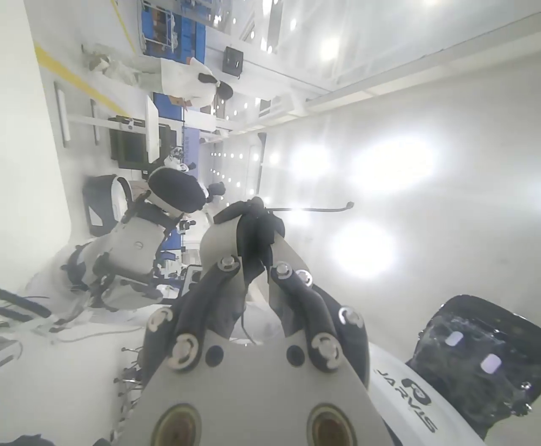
Q1. What distance separates the spot at (483,134) from the camera? Roughly is fine.
A1. approximately 9 ft

Q2. Find the real distance, not the image one, between the spot at (383,46) and the spot at (344,227). Roughly is fine.
A2. approximately 12 ft

Q3. Is the spot at (344,227) nearer the camera than the spot at (454,283), or is it the reverse?
A3. the spot at (454,283)

Q4. From this vantage point, how far off is the spot at (339,145)? Roughly is fine.
A4. approximately 15 ft

